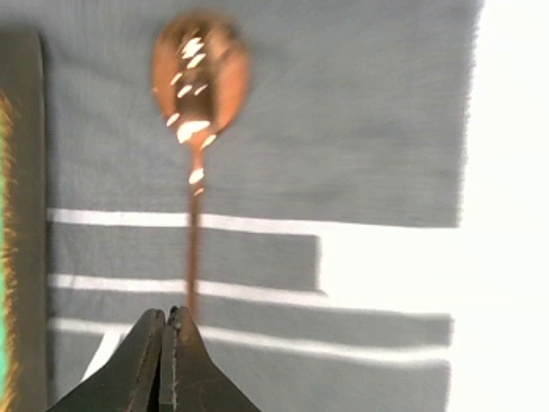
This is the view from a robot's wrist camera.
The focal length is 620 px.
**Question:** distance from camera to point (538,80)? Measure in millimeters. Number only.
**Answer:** 275

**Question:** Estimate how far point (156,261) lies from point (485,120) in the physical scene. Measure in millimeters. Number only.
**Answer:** 155

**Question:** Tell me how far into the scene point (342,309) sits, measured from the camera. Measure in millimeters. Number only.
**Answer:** 274

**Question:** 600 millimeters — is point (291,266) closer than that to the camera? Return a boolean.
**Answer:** true

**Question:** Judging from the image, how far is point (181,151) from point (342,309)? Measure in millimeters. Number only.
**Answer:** 98

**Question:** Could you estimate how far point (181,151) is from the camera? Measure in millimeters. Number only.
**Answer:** 275

